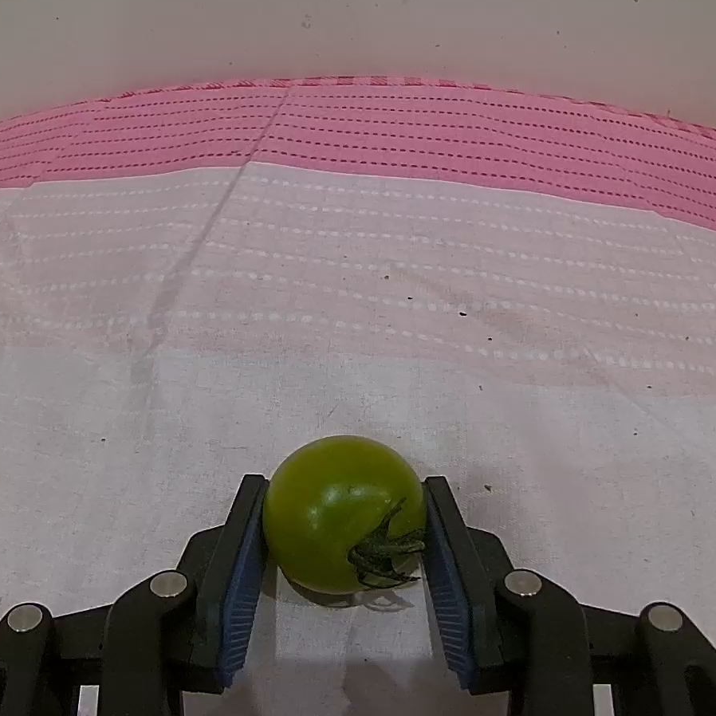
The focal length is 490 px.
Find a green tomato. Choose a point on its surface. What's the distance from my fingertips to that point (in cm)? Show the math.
Where the fingertips would meet: at (346, 498), depth ≈ 12.9 cm
Green tomato: at (344, 513), depth ≈ 9.7 cm
Forward = object depth - fingertip depth = 9.7 - 12.9 = -3.2 cm
Right of the fingertips ≈ -0.1 cm
Down from the fingertips ≈ -0.6 cm
Straight-line distance = √(forward² + right² + down²) = √((-3.2)² + (-0.1)² + (-0.6)²) = 3.3 cm
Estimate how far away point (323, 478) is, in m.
0.10
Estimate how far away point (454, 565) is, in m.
0.08
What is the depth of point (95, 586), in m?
0.11
